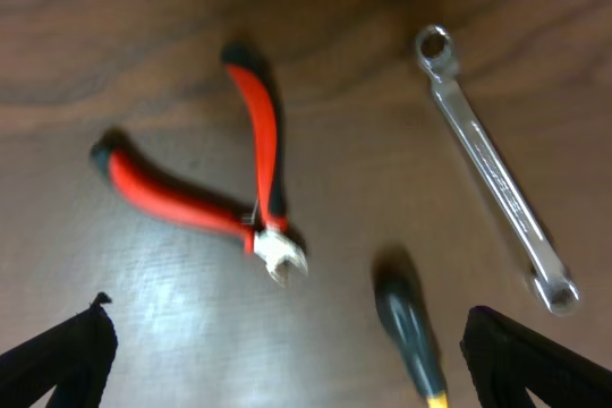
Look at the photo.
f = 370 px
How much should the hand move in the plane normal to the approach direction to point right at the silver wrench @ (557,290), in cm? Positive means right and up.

(14.7, -5.5)

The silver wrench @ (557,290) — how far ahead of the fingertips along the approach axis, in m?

0.090

